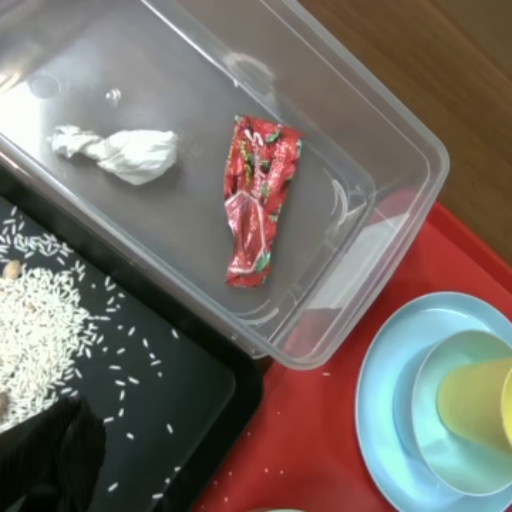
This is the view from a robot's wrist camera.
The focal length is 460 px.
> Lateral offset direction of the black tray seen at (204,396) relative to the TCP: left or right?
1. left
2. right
1.
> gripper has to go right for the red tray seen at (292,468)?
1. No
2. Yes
1.
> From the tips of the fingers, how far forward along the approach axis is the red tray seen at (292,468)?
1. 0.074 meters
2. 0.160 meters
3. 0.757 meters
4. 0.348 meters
2.
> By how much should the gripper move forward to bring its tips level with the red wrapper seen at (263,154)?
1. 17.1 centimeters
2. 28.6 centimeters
2.
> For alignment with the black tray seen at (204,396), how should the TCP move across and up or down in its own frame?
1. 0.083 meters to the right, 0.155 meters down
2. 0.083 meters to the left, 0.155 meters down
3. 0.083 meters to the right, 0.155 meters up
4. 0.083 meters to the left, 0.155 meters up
2.
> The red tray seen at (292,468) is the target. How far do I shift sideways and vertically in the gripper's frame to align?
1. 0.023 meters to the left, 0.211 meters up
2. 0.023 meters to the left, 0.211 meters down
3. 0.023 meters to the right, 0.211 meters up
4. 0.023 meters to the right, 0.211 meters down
2.
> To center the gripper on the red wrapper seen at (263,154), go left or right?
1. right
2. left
2.
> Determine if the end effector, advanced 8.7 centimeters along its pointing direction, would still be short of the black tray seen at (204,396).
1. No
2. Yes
2.
